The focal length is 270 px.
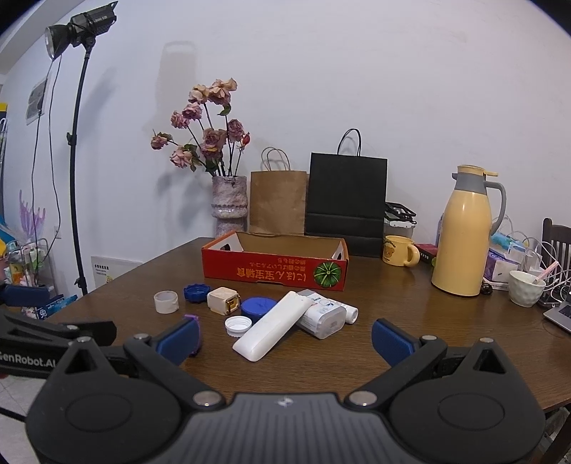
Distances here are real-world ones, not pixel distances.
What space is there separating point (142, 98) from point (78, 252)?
2.471 ft

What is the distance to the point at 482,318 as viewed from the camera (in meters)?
0.435

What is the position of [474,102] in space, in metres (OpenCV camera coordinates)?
(0.761, -0.630, 0.732)

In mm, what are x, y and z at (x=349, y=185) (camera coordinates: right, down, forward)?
(204, -234, 822)

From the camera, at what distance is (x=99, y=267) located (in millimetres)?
1229

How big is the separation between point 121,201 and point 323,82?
1063mm

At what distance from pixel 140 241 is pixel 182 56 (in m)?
0.903

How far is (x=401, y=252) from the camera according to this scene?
0.758 metres

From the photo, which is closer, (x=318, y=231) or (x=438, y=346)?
(x=438, y=346)

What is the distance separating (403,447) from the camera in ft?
0.125

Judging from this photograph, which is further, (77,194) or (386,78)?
(77,194)

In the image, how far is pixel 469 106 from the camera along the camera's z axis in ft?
2.438

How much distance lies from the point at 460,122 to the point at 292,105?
0.668 m

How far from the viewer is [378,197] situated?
80.9cm

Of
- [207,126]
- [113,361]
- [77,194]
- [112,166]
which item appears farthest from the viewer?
[77,194]

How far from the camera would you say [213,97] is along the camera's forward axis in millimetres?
620

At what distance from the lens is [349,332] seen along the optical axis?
0.411 metres

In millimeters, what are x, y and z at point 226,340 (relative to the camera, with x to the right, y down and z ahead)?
(-90, 124, 375)

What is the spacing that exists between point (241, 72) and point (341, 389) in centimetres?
109.5

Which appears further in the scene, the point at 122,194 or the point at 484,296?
the point at 122,194

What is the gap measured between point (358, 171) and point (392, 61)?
1.673 ft

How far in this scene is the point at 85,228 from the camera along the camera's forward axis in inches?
46.72

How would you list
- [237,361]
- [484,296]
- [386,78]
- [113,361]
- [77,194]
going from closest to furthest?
[113,361], [237,361], [484,296], [386,78], [77,194]
